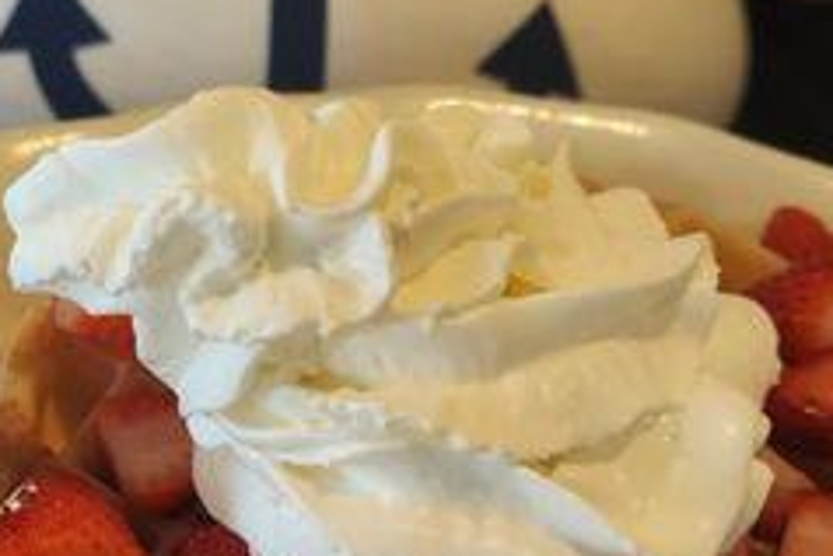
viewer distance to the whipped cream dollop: 13 in
